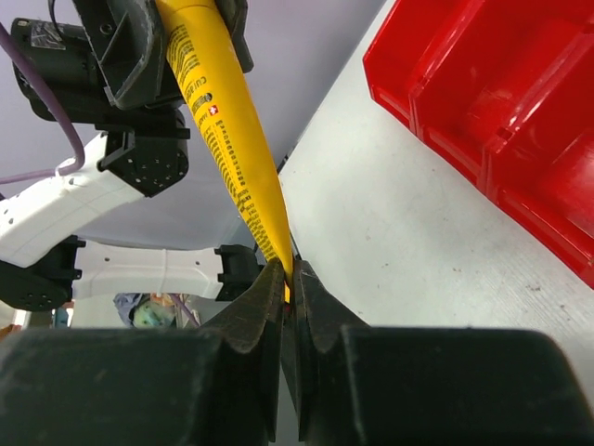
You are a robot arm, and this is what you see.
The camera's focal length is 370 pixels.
Relative to the spot at pixel (97, 18), how far back does the spot at pixel (344, 17) sit, in inches? -> roughly 17.3 inches
How much farther from the camera is the spot at pixel (369, 204) than the spot at pixel (267, 317), in inches? -> roughly 17.5 inches
Is it more than 10 inches from the camera to the spot at pixel (251, 150)? Yes or no? -> no
Tell me the distance from the camera to the spot at pixel (479, 56). I need it in inches. -> roughly 15.0 inches
From where this photo was taken, how far away is the spot at pixel (461, 72), in inches? -> roughly 15.2 inches
What's the length of the vector from the spot at pixel (344, 17) to the spot at pixel (369, 204), in inches? -> roughly 13.7 inches
